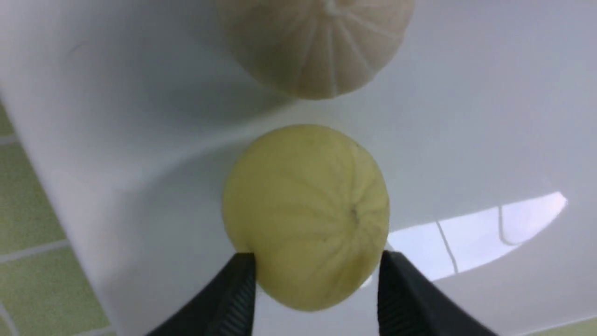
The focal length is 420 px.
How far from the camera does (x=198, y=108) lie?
0.136 metres

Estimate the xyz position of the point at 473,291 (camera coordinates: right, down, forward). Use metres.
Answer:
(0.071, 0.049, 0.174)

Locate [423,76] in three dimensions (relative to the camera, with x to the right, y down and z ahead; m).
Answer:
(0.041, -0.033, 0.143)

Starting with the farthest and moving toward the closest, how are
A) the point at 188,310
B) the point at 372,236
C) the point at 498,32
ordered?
the point at 498,32 → the point at 372,236 → the point at 188,310

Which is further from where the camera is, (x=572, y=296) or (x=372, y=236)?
(x=572, y=296)

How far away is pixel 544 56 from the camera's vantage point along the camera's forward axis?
14.7cm

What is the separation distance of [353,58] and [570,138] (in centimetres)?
11.0

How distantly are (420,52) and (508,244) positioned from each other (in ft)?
0.285

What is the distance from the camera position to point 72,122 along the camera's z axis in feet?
0.427

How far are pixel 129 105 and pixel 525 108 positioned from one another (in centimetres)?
13.7

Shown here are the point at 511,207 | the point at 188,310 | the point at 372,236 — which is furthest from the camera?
the point at 511,207

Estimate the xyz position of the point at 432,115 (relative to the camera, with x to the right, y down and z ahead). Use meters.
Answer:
(0.046, -0.020, 0.148)

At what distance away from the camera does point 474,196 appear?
16.2cm

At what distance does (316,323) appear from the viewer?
166mm

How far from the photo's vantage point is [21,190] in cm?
14.9

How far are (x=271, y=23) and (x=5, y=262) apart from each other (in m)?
0.138

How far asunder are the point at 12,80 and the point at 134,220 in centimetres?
5.4

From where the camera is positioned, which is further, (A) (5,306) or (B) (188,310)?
(A) (5,306)

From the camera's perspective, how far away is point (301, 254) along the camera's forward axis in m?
0.107

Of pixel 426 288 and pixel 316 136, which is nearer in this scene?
pixel 426 288

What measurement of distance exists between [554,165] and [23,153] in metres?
0.193

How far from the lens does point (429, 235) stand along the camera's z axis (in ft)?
0.538

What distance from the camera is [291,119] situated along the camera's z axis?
141mm
